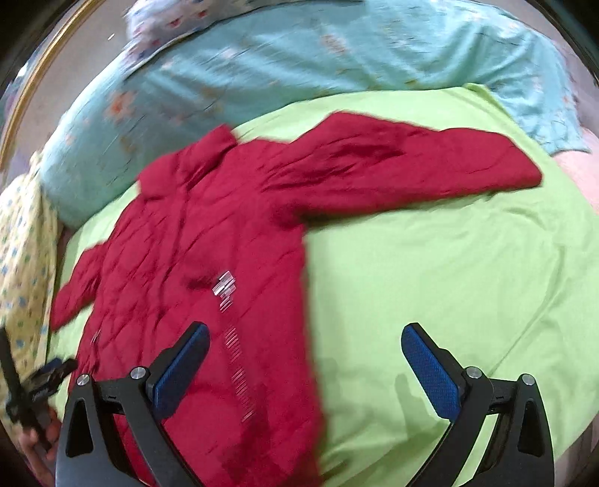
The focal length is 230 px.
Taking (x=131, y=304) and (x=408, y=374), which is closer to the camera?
(x=408, y=374)

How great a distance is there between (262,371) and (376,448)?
112 mm

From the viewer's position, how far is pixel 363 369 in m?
0.171

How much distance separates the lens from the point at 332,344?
19.4cm

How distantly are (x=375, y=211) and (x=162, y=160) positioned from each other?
0.464m

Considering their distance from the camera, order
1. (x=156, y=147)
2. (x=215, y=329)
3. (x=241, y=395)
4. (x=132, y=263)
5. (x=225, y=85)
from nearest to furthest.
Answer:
(x=241, y=395) → (x=215, y=329) → (x=132, y=263) → (x=225, y=85) → (x=156, y=147)

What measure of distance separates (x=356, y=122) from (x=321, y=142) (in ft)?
0.191

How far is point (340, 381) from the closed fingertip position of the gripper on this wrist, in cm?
8.4

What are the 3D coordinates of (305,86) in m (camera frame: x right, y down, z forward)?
(0.004, -0.384, 0.419)

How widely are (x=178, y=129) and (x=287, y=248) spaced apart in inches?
18.79

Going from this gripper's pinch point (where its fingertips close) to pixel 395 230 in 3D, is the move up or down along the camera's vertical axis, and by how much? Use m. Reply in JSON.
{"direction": "up", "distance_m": 0.064}

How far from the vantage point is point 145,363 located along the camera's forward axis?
22.4 cm

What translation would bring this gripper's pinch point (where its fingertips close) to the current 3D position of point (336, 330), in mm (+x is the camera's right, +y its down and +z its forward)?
(29, 31, 72)

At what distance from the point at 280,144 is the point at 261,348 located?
311mm

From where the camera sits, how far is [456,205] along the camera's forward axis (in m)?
0.227

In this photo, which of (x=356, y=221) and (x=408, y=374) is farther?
(x=356, y=221)

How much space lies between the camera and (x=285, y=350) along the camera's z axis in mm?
170

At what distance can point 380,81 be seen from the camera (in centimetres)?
41.2

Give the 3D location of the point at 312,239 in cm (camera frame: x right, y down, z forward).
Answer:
(1.1, -2.0, 26.8)

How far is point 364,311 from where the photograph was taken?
0.203m

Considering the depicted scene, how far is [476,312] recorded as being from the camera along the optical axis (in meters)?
0.160

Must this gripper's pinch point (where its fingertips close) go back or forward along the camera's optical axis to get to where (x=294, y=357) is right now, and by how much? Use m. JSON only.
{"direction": "forward", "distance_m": 0.037}

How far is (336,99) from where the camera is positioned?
424 millimetres

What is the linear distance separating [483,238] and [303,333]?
0.211 metres

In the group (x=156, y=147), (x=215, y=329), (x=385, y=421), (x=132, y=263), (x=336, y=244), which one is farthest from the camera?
(x=156, y=147)

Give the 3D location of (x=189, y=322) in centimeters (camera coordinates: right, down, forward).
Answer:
(-12.8, 7.5, 23.1)
